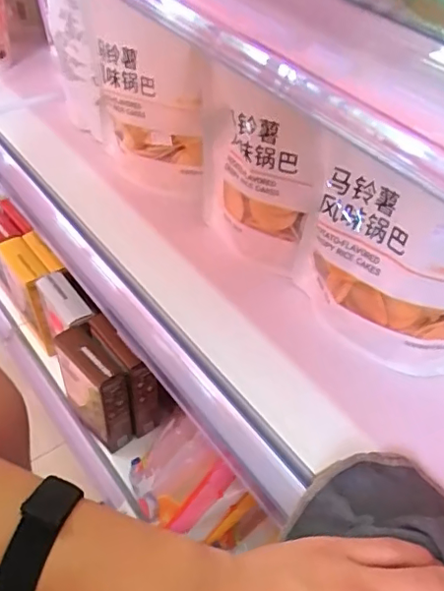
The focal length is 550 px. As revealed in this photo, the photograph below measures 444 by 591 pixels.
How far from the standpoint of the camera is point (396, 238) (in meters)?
0.367

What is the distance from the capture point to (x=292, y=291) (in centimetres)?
48.1

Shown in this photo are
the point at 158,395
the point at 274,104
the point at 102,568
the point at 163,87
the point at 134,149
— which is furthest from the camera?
the point at 158,395

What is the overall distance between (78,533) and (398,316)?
255 millimetres

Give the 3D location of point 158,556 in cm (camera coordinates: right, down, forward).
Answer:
(-3.3, 13.5, 27.6)

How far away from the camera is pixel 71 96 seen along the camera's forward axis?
25.41 inches

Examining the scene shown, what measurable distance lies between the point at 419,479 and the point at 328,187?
208 mm

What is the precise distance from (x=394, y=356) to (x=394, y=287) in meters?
0.063

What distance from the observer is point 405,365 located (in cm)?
41.3

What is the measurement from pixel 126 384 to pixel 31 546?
0.396 m

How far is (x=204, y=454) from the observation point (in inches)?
24.36

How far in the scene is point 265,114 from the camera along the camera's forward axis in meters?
0.406

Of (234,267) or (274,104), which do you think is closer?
(274,104)

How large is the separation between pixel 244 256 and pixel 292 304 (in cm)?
6.5

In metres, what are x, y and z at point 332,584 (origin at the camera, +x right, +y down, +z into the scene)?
(0.058, 0.151, 0.276)

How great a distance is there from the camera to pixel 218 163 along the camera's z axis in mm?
484

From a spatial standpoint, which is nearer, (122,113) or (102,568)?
(102,568)

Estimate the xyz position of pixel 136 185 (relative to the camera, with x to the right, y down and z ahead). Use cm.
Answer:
(-8.8, -11.3, 57.5)

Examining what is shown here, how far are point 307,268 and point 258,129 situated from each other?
0.385 feet

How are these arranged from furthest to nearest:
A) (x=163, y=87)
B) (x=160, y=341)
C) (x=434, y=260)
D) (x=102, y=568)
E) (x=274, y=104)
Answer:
(x=163, y=87)
(x=160, y=341)
(x=274, y=104)
(x=434, y=260)
(x=102, y=568)

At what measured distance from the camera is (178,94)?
48.8cm

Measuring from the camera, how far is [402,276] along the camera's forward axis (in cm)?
36.8

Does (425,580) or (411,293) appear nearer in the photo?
(425,580)
